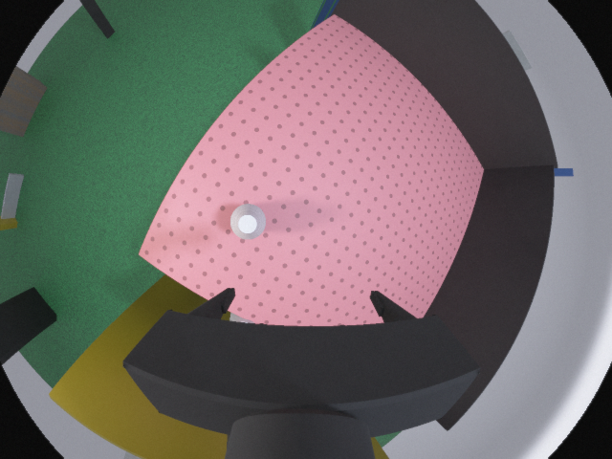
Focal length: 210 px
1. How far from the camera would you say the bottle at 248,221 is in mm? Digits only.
324
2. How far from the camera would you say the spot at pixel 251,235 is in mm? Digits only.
366
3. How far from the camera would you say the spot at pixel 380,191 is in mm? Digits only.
589
